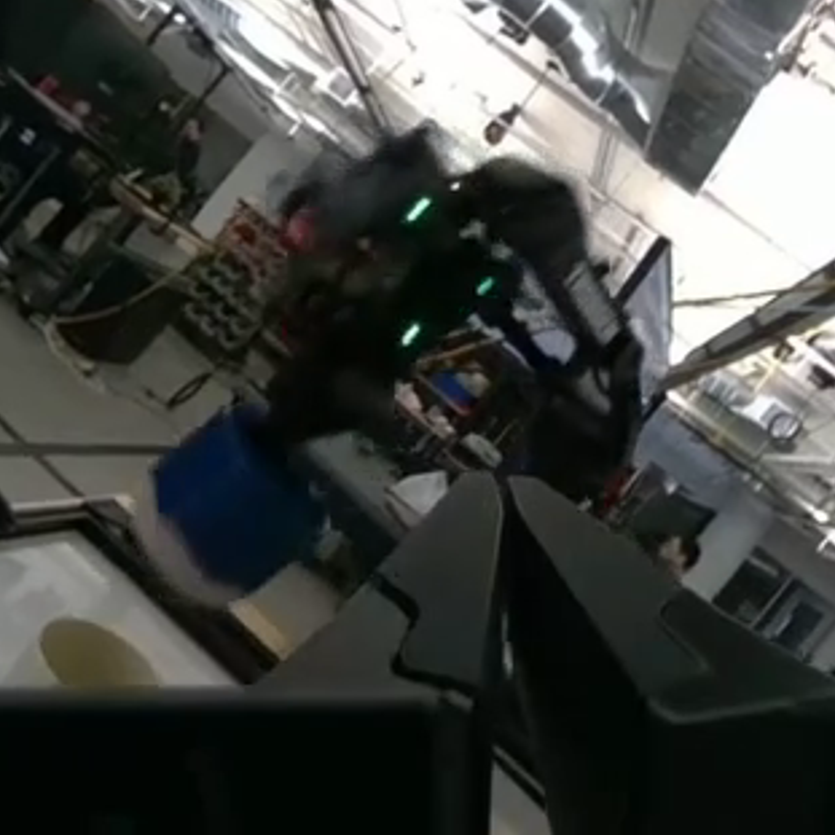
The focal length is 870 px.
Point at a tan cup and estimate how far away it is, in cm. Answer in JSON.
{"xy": [79, 656], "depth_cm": 43.2}
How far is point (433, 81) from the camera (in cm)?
498.8
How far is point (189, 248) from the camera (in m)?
4.870
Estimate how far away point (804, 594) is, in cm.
458.8
